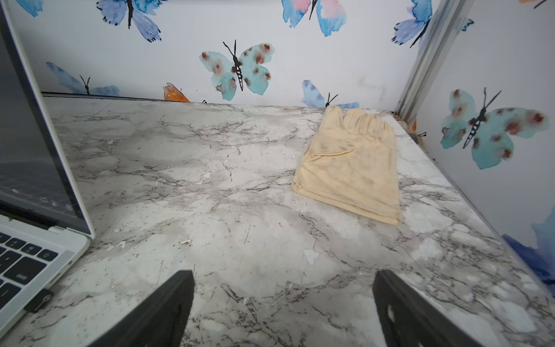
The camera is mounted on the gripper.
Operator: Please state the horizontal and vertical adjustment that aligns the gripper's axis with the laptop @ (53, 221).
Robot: Left 221 millimeters / down 36 millimeters
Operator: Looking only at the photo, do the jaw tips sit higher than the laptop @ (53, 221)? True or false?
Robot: False
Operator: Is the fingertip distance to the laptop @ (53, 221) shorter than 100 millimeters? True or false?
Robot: False
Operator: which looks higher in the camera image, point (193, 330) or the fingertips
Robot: The fingertips
